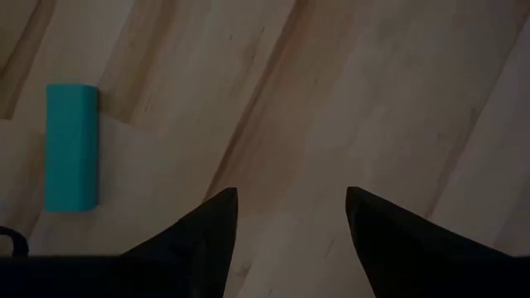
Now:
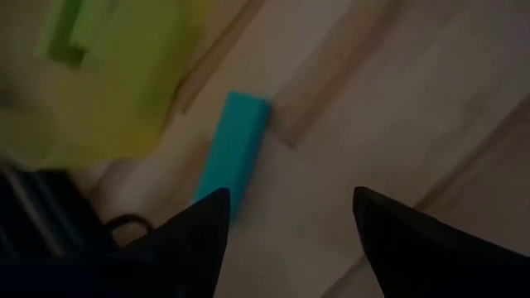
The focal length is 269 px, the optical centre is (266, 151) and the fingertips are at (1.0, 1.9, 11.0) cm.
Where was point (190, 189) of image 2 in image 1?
[40, 193]
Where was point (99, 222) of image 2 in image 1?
out of view
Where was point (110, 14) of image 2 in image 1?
out of view
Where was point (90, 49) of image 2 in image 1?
out of view
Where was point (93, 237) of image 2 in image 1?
out of view
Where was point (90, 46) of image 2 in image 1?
out of view
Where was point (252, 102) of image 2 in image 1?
[75, 90]
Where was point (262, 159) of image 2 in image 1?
[105, 140]
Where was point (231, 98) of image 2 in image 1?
[51, 91]
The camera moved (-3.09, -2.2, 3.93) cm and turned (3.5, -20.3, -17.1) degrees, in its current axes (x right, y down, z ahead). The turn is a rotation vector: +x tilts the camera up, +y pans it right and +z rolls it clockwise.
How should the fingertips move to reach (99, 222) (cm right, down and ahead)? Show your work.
In image 1: out of view, so can't triangulate
Depth by eye ≈ 19.2 cm
Right of the camera ≈ -12.1 cm
Down from the camera ≈ 5.1 cm
From the fingertips = (right, down, depth) − fingertips = (-12.1, 5.1, 19.2) − (1.0, 1.9, 11.0) = (-13.1, 3.2, 8.2) cm
Would the fingertips close on that exact spot? no
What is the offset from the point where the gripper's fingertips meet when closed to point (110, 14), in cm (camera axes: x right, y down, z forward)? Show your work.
In image 1: out of view, so can't triangulate
Depth by eye ≈ 18.8 cm
Right of the camera ≈ -11.1 cm
Down from the camera ≈ -9.7 cm
From the fingertips = (right, down, depth) − fingertips = (-11.1, -9.7, 18.8) − (1.0, 1.9, 11.0) = (-12.1, -11.6, 7.8) cm
Would the fingertips close on that exact spot? no
